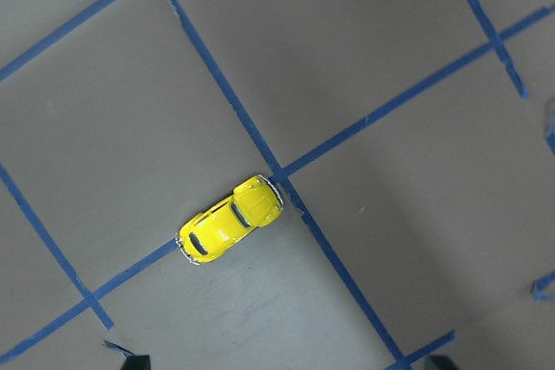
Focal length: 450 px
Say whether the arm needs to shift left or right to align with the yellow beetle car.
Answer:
Left
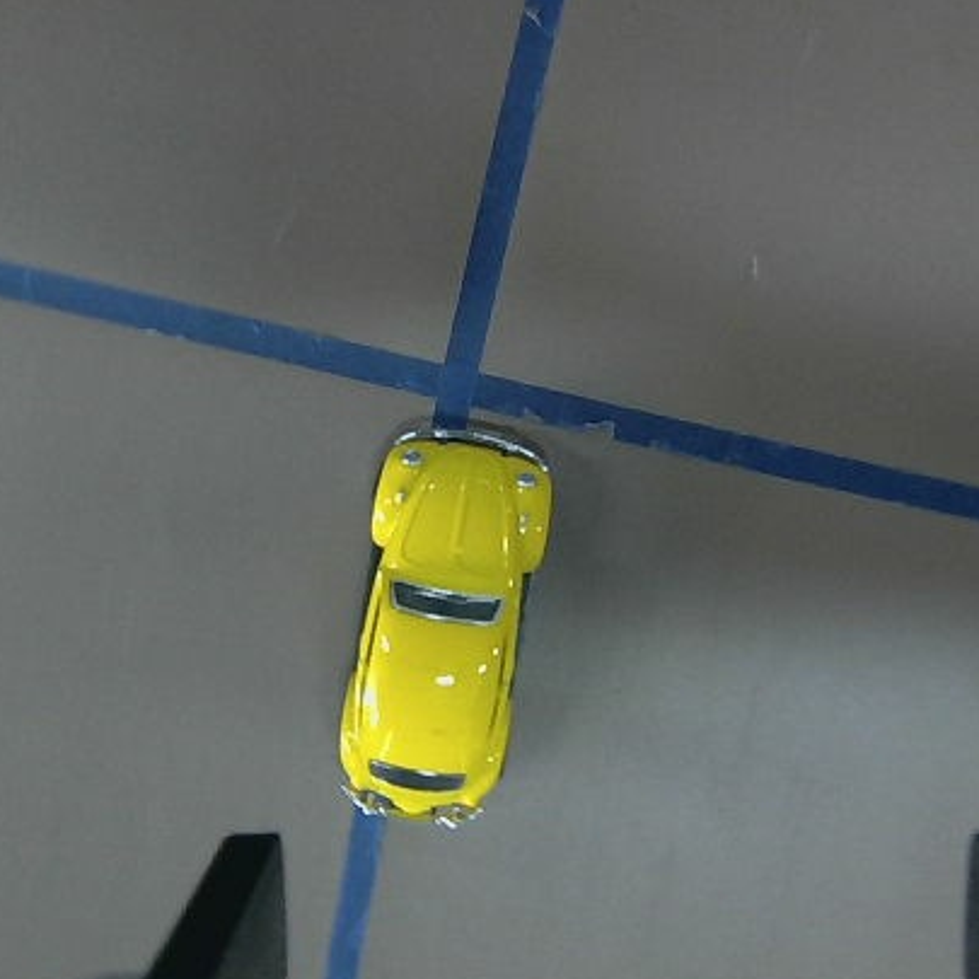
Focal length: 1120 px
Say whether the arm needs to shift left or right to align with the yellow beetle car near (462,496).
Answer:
Left
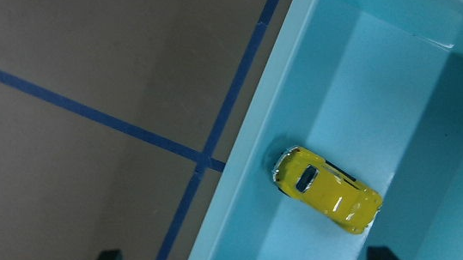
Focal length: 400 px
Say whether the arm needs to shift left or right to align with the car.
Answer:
Right
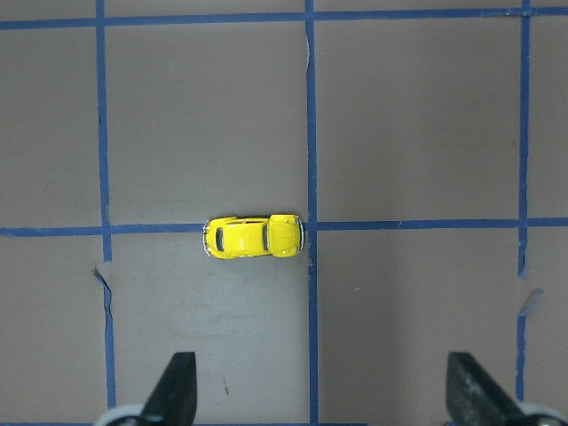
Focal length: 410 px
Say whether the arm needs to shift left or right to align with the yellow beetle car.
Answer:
Left
